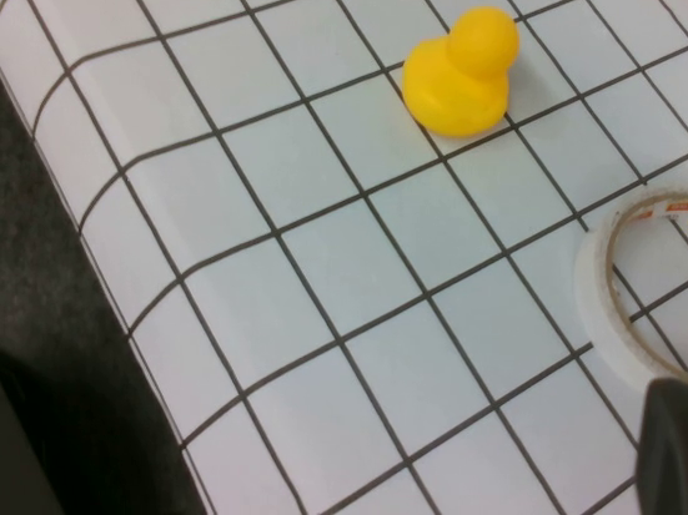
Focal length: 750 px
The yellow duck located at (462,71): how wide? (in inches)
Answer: Somewhere near 1.8 inches.
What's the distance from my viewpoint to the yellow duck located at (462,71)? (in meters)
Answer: Its depth is about 0.309 meters.
